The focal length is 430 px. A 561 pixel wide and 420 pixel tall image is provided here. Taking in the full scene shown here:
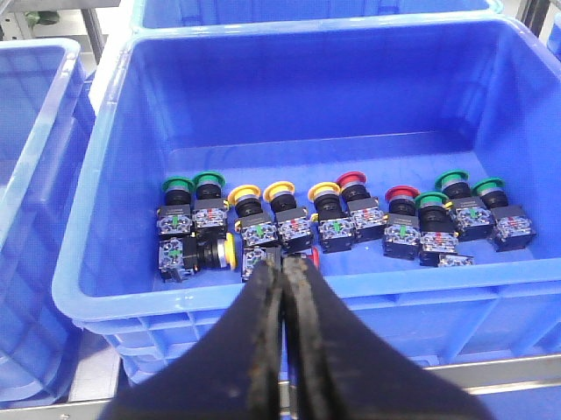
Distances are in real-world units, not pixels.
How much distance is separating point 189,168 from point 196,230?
0.120 m

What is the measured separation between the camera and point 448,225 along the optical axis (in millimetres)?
446

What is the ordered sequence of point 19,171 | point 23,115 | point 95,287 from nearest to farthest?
point 95,287
point 19,171
point 23,115

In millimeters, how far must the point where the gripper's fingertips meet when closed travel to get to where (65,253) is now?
206

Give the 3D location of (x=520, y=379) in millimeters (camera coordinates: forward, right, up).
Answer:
(365, 200, -157)

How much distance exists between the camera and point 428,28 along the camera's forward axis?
46.6cm

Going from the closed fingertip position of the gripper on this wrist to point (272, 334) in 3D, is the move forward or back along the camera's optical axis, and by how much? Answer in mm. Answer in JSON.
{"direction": "back", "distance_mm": 37}

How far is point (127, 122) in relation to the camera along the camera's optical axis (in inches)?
15.54

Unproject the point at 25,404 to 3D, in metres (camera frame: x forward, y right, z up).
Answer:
(0.344, -0.202, -0.168)

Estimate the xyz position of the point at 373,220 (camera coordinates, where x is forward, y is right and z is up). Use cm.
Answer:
(45.1, 9.7, -3.0)

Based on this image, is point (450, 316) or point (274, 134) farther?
point (274, 134)

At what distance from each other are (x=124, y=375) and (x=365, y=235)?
26.2 centimetres

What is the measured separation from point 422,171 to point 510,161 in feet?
0.310

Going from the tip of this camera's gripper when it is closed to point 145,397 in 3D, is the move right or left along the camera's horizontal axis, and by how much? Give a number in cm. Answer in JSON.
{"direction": "left", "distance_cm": 1.7}

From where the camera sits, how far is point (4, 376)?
0.320 metres

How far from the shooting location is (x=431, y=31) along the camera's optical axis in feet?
1.540

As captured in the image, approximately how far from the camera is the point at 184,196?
46.8 cm

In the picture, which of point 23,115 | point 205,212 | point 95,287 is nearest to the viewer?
point 95,287

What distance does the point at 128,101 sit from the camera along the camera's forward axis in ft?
1.328

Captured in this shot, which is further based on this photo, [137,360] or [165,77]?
[165,77]

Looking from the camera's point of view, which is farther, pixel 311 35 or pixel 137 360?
pixel 311 35

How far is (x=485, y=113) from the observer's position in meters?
0.526

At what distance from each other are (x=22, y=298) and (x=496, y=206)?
444 mm

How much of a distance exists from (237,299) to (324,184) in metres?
0.397

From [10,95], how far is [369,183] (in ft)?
1.363

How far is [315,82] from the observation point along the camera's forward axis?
0.502 metres

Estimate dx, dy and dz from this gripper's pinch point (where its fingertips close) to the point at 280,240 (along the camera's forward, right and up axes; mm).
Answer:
(323, -1, -16)
